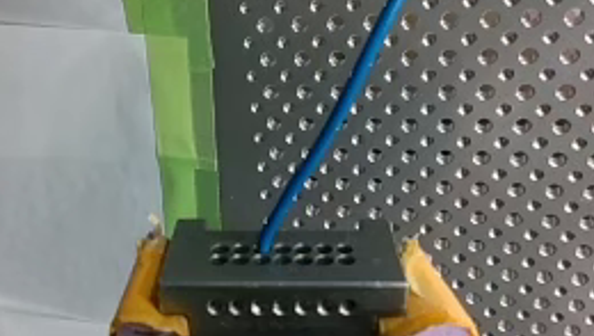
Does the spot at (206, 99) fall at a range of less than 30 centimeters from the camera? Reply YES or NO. NO
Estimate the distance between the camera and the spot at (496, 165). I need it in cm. 39.9 centimeters
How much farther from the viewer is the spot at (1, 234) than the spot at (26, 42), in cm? 9.9 centimeters
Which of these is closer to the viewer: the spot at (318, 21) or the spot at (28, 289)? The spot at (318, 21)
